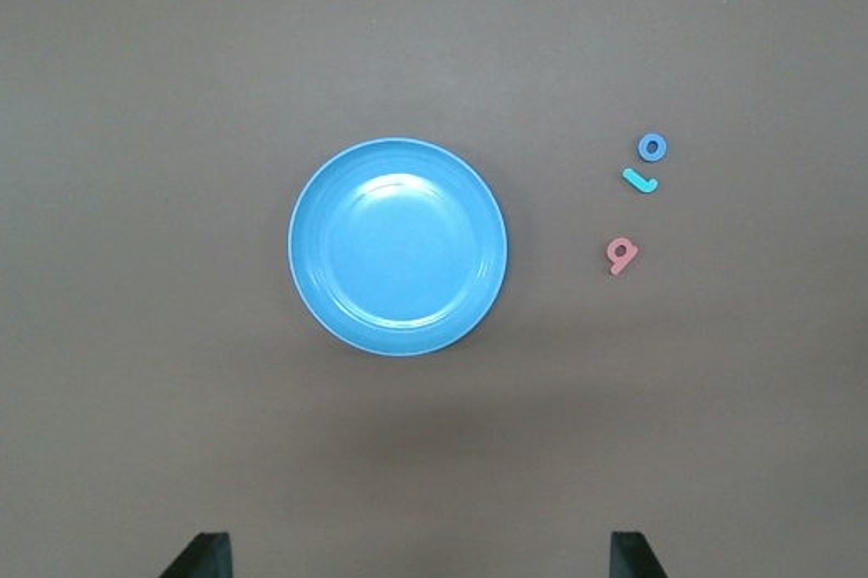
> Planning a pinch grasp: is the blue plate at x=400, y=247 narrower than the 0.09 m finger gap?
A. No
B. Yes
A.
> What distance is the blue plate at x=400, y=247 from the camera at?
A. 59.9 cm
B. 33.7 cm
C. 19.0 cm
A.
